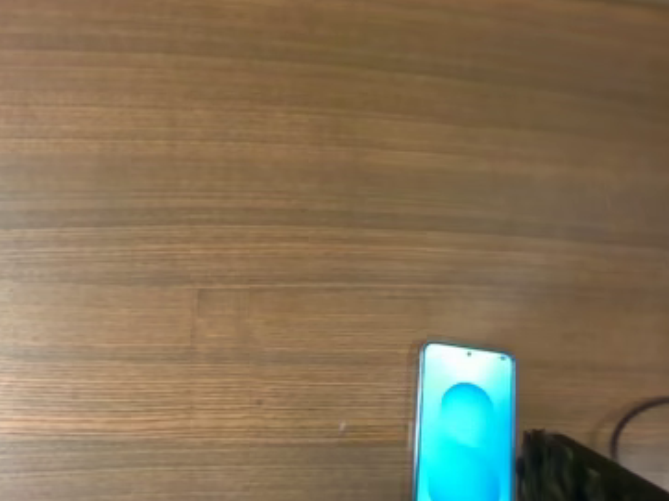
State the distance between the gripper fingertips and the phone at (464,416). Roughly is fine. 37cm.
